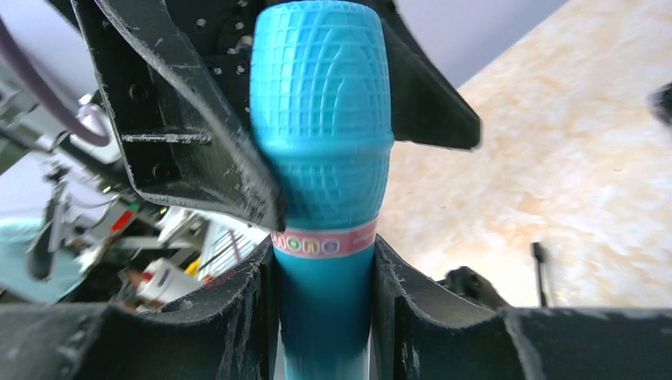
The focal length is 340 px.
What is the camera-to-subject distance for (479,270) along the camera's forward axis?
422 millimetres

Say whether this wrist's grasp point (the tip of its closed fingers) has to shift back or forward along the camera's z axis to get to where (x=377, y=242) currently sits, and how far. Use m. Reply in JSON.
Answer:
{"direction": "back", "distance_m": 0.021}

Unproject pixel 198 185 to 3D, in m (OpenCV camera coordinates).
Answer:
(-0.049, -0.002, 0.121)

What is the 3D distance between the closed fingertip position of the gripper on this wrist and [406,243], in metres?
0.404

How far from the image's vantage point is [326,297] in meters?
0.116

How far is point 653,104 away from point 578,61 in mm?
179

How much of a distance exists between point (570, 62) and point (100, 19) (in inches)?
23.68

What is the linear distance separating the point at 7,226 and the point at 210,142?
2.793 m

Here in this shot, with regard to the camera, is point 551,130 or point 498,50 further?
point 498,50

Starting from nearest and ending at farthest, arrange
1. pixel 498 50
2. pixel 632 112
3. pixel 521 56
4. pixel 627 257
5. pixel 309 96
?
pixel 309 96 → pixel 627 257 → pixel 632 112 → pixel 521 56 → pixel 498 50

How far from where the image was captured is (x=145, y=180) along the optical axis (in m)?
0.129

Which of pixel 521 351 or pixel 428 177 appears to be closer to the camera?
pixel 521 351

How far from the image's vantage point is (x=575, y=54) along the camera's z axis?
1.680 feet

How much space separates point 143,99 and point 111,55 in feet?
0.056

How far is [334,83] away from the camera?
95 mm

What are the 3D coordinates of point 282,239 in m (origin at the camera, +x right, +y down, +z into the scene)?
(-0.018, 0.016, 0.114)

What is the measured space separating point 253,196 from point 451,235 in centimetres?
43.5

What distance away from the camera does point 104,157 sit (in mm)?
428

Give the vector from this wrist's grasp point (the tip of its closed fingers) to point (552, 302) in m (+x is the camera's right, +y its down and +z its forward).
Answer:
(0.225, 0.092, 0.197)

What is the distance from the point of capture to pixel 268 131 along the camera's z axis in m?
0.099

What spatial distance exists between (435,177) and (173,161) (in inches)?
19.49

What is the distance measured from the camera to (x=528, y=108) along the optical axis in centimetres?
51.7

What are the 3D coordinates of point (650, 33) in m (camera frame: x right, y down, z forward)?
(0.411, -0.208, 0.445)

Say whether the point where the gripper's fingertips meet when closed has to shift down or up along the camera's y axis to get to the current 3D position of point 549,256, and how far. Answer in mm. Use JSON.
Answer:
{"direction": "down", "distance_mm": 51}

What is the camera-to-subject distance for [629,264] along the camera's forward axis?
12.61 inches

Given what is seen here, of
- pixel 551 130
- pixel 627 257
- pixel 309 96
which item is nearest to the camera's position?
pixel 309 96
